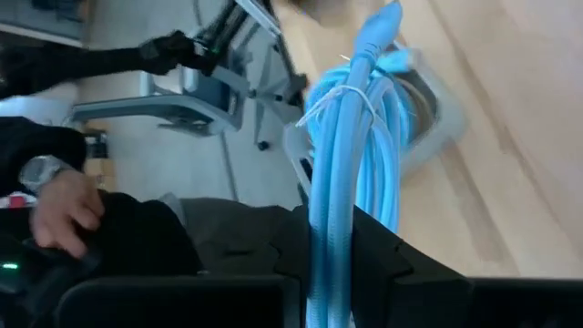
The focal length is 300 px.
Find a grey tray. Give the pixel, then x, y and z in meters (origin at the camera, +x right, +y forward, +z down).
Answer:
(435, 108), at (0.163, 0.334, -0.065)

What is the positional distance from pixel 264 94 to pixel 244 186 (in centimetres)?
83.3

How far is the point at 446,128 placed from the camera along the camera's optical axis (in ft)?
1.078

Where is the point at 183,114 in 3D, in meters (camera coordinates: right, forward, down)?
(-0.519, 1.397, -0.245)

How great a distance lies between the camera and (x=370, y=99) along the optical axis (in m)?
0.108

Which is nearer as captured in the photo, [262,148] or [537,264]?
[537,264]

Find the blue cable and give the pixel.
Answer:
[344,173]

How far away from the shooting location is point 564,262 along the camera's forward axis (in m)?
0.257

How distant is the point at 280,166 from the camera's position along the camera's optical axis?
1940mm

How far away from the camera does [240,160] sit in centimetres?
234.0

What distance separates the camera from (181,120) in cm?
143.1

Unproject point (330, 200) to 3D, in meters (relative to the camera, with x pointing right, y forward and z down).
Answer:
(0.011, 0.085, 0.010)

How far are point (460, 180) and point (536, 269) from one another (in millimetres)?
104

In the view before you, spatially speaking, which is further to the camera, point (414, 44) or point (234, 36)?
point (234, 36)

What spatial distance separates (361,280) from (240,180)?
2.315 m

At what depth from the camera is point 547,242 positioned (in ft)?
0.873

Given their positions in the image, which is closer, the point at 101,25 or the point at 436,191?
the point at 436,191

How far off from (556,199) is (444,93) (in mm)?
148

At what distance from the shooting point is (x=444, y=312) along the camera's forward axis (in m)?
0.041
